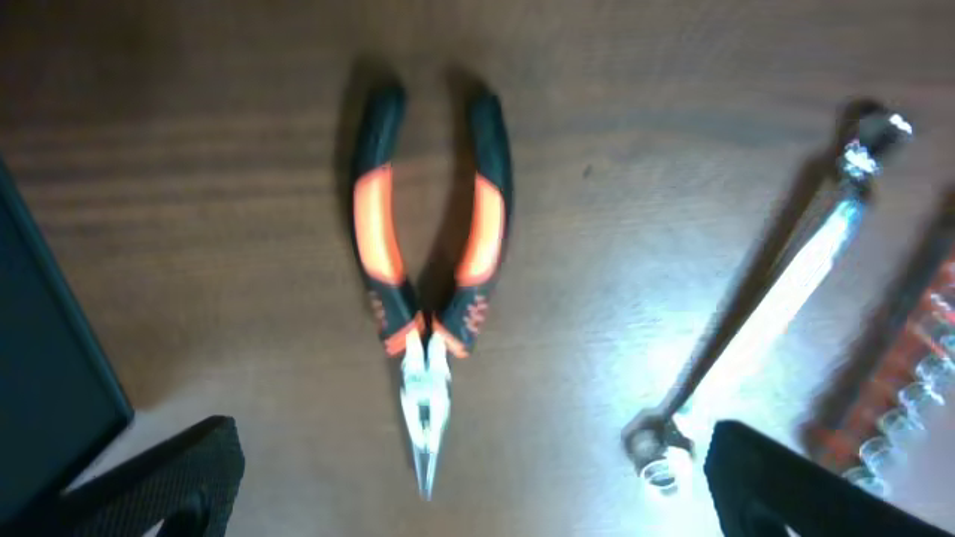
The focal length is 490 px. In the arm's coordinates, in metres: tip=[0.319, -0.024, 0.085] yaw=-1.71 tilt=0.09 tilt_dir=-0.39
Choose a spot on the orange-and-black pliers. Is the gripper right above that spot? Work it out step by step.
Orange-and-black pliers: at (420, 334)
Going straight down, the gripper lands at: (469, 292)
Offset right in the image: about -0.019 m
Offset up in the image: about -0.019 m
Image right, in the arm's axes = (cos(yaw), sin(yaw)) = (cos(-1.71), sin(-1.71)) = (-0.139, -0.990)
Image up, in the arm's axes = (-sin(yaw), cos(yaw)) = (0.990, -0.139)
Move = offset right * image right + offset up * image up = -0.019 * (-0.139, -0.990) + (-0.019) * (0.990, -0.139) = (-0.016, 0.021) m
Goal = tip + move = (0.319, -0.024) + (-0.016, 0.021) = (0.303, -0.003) m
Distance to move = sqrt((-0.016)^2 + 0.021^2) = 0.026 m
Lined up (within 0.02 m)? 0.026 >= 0.02, so no
